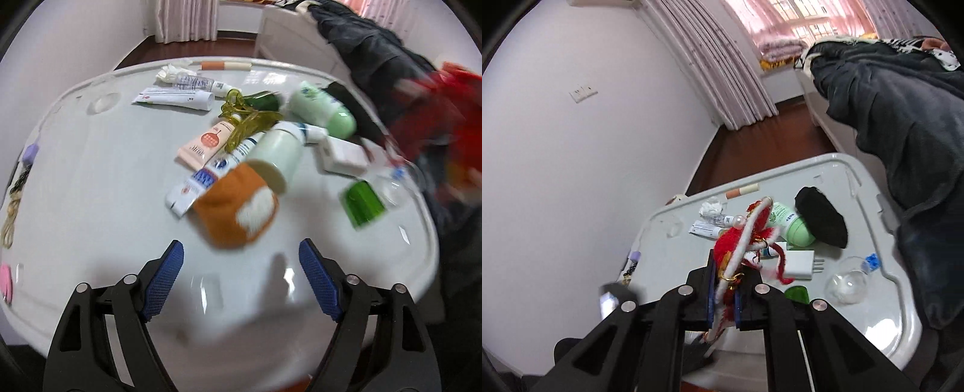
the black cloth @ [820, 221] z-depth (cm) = 23.4
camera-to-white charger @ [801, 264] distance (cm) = 23.3
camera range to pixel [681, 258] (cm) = 39.6
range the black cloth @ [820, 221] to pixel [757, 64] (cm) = 189.1
